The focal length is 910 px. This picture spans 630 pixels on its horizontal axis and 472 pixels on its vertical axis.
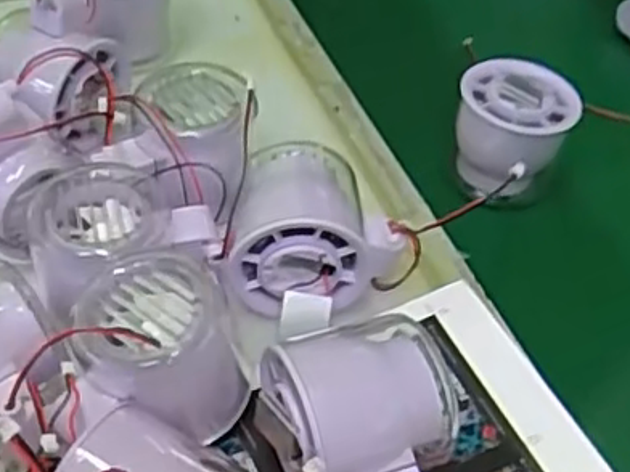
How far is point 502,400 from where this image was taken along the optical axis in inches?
14.82

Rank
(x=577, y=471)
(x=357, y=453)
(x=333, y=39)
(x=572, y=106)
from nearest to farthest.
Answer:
(x=357, y=453) < (x=577, y=471) < (x=572, y=106) < (x=333, y=39)

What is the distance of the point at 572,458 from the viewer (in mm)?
356

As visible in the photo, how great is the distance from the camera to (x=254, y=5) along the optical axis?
59.3cm

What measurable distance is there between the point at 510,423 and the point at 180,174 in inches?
6.75

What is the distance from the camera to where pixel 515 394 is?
375 mm

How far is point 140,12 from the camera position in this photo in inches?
19.59

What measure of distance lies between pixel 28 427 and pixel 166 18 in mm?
282

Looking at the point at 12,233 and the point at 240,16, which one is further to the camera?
the point at 240,16

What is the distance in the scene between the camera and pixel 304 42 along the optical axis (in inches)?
22.74

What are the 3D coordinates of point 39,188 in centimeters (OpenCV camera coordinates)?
(-11.6, -2.0, 37.7)

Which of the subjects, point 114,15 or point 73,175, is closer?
point 73,175

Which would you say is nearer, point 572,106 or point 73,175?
point 73,175

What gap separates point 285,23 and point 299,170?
22.2 centimetres

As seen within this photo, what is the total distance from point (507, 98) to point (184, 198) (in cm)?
17.2

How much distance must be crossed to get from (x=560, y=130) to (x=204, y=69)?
6.99 inches

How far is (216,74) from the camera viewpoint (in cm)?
43.5

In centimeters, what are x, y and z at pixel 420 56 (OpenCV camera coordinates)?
(8.9, -15.3, 78.2)

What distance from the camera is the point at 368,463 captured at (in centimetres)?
31.0

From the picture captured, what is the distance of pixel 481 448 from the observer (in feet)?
1.179

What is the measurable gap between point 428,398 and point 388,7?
509 millimetres

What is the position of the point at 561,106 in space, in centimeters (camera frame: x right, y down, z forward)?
(12.2, -6.4, 46.0)

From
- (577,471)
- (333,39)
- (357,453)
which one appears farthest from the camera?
(333,39)
